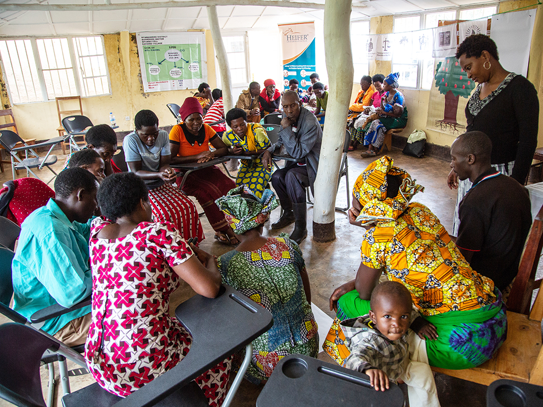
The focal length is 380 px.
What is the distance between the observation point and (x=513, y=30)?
4.89 metres

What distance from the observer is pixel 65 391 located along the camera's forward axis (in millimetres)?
1807

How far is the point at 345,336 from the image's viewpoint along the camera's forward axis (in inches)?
60.9

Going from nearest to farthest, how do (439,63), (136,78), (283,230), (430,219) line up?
(430,219) → (283,230) → (439,63) → (136,78)

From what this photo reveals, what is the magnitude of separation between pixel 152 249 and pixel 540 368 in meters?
1.55

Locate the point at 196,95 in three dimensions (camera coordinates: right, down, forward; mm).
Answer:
(-1534, -2215, 7887)

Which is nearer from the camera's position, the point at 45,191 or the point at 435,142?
the point at 45,191

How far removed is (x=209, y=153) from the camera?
3.79m

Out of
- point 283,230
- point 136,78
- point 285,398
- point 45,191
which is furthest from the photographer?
point 136,78

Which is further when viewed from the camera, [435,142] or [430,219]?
[435,142]

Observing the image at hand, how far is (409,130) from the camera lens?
7255 millimetres

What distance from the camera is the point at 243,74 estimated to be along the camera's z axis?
10954mm

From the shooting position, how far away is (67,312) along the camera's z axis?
1807 mm

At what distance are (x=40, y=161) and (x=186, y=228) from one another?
373 centimetres

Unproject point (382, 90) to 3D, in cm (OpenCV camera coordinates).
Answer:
(211, -215, 717)

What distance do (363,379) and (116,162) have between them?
11.2 ft

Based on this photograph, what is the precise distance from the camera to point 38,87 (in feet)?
28.8

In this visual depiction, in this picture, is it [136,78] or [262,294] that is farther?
[136,78]

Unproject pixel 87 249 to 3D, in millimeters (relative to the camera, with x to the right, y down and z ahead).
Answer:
(-991, 246, 2091)

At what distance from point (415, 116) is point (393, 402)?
22.3 feet

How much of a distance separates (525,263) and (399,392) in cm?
107

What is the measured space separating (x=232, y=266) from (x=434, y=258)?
0.91 metres

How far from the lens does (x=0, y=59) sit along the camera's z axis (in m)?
8.15
